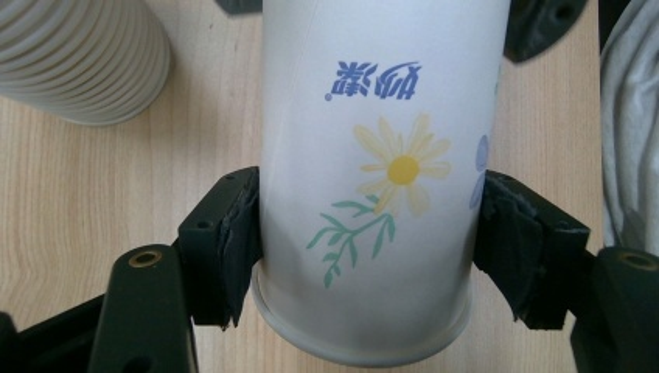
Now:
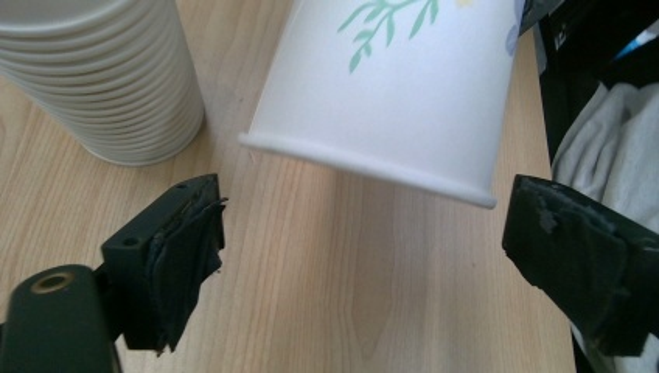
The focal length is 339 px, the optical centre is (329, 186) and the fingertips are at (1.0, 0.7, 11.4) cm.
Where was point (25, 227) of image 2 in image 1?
[16, 204]
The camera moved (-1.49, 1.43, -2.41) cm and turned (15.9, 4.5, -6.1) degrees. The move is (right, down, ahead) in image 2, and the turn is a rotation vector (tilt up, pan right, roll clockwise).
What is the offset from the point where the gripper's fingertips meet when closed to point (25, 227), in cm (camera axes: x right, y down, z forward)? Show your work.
Match in image 1: (16, 204)
Lens distortion: small
With the camera's turn undone = (16, 204) rotated by (-15.9, -4.5, 6.1) degrees = (-58, 267)
Disparity in x = -58 - 25 = -83 px
Pixels from centre = -58 - 329 = -387 px
Depth = (focal length · move right - pixels from centre · move ahead) / disparity = (339 · (-1.49) - (-387) · (-2.41)) / (-83) = (-505.11 - 932.67) / (-83) = -1437.78 / (-83) = 17.3 cm
Right of the camera ≈ -15.7 cm
Down from the camera ≈ 2.1 cm
Offset = (right, down, depth) - fingertips = (-15.7, 2.1, 17.3) - (1.0, 0.7, 11.4) = (-16.7, 1.4, 5.9) cm
Is that point where the fingertips would close? no
